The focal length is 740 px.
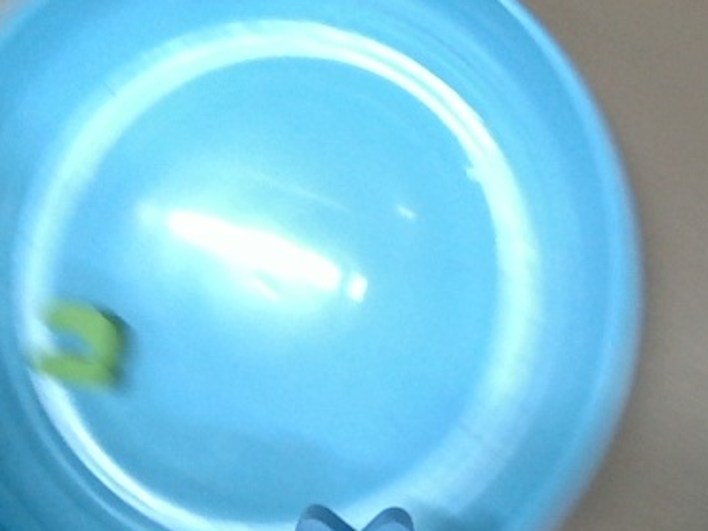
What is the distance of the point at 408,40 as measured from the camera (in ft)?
0.69

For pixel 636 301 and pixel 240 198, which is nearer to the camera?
pixel 636 301

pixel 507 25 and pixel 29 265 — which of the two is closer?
pixel 507 25

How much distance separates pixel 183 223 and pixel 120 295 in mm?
28

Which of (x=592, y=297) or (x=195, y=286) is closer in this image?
(x=592, y=297)

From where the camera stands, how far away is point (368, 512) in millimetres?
201

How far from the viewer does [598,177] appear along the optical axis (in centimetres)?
18.6

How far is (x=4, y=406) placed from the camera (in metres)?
0.22

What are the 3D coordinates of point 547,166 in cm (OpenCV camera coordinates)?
(5.1, -2.6, 19.5)

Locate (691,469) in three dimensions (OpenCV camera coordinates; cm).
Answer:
(9.4, 5.7, 19.5)

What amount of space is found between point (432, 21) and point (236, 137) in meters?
0.06

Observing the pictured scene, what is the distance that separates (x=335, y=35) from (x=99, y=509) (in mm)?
150

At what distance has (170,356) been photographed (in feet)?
0.71

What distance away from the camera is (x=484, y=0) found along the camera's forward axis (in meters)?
0.20

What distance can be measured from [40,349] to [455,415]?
12.3cm

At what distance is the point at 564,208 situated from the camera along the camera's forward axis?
19.3 centimetres

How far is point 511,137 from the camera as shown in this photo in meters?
0.20

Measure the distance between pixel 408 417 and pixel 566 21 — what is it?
0.400 ft

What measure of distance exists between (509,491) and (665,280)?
0.07 m

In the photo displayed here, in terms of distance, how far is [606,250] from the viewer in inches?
7.25

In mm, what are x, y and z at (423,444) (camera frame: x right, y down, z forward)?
(19, 50, 202)
